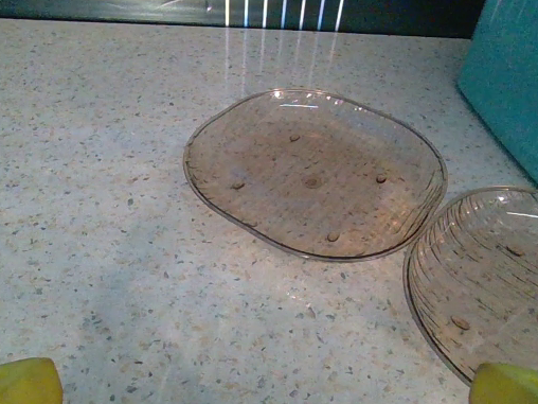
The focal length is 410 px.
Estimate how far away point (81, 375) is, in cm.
17.0
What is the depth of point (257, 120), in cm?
28.8
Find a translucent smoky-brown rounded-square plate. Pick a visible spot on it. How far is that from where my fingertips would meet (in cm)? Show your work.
Where the fingertips would meet: at (262, 385), depth ≈ 9.3 cm
Translucent smoky-brown rounded-square plate: at (316, 171), depth ≈ 26.3 cm
Forward = object depth - fingertip depth = 26.3 - 9.3 = 17.0 cm
Right of the fingertips ≈ 3.6 cm
Down from the fingertips ≈ -7.4 cm
Total distance = √(forward² + right² + down²) = √(17.0² + 3.6² + (-7.4)²) = 18.9 cm
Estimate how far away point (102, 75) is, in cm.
32.8
